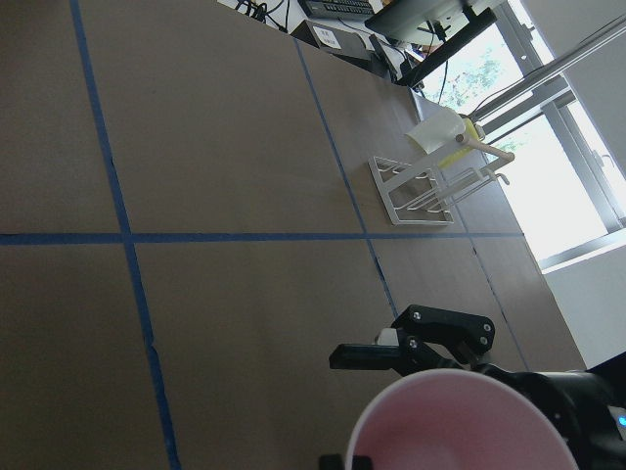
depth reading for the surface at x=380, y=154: 884 mm.
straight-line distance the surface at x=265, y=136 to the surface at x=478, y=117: 963 mm.
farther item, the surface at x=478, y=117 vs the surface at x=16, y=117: The surface at x=478, y=117.
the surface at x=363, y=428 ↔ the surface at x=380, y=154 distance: 732 mm.
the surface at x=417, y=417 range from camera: 226 mm.
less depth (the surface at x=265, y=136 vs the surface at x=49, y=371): The surface at x=49, y=371.
